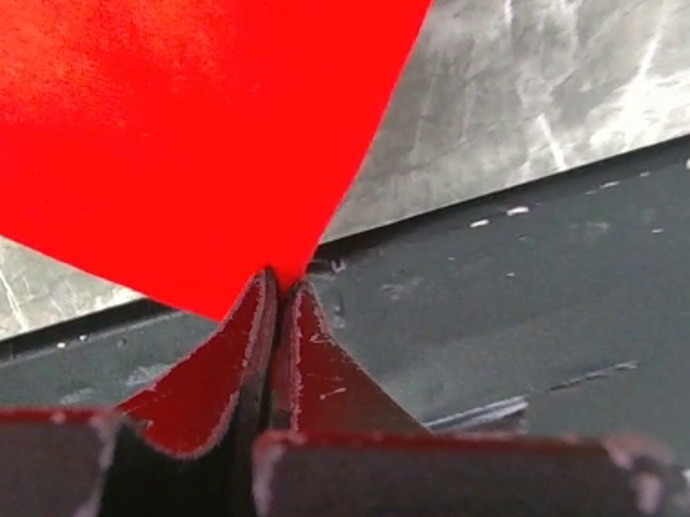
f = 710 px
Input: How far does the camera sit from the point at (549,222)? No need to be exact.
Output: roughly 20cm
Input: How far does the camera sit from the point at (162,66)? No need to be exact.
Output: roughly 16cm
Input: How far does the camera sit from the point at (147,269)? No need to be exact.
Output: roughly 19cm
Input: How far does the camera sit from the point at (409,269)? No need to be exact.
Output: roughly 20cm
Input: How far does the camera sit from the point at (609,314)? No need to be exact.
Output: roughly 22cm
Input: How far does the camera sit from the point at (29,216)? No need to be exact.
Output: roughly 18cm
